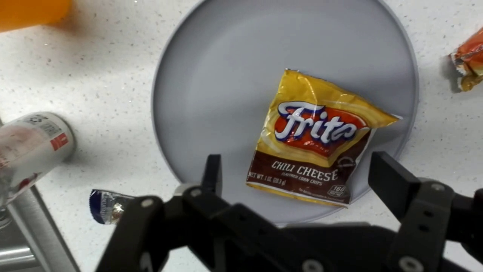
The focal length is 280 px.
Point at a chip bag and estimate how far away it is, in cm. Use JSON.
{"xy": [309, 139], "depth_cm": 28.0}
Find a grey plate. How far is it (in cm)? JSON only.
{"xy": [211, 94], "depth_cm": 28.0}
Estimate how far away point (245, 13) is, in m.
0.251
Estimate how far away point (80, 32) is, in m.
0.258
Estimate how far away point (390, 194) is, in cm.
13.6
